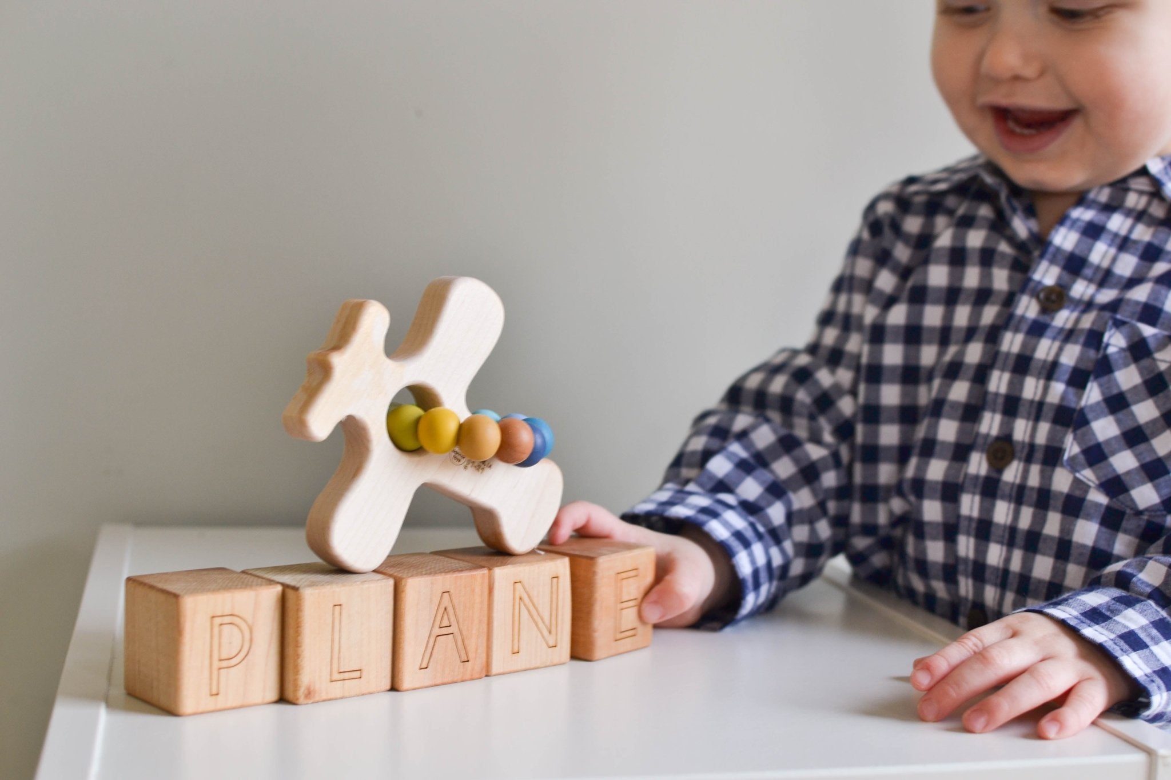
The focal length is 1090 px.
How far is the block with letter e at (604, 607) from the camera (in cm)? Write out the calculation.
Endpoints: (597, 538), (597, 660)
Physical size: about 7.1 cm
Size in pixels = 660 - 538 = 122 px
Depth = focal length * physical size / size in pixels = 1090 * 7.1 / 122 = 63.4 cm
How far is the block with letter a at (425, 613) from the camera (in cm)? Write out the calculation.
Endpoints: (431, 553), (431, 686)
Physical size: about 6.8 cm
Size in pixels = 686 - 553 = 133 px
Depth = focal length * physical size / size in pixels = 1090 * 6.8 / 133 = 55.7 cm
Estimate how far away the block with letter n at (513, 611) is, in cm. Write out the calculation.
Endpoints: (442, 556), (565, 557)
Physical size: about 6.7 cm
Size in pixels = sqrt((565 - 442)^2 + (557 - 556)^2) = 123 px
Depth = focal length * physical size / size in pixels = 1090 * 6.7 / 123 = 59.4 cm
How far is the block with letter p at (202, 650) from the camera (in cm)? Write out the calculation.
Endpoints: (124, 642), (281, 642)
Physical size: about 7.3 cm
Size in pixels = 281 - 124 = 157 px
Depth = focal length * physical size / size in pixels = 1090 * 7.3 / 157 = 50.7 cm
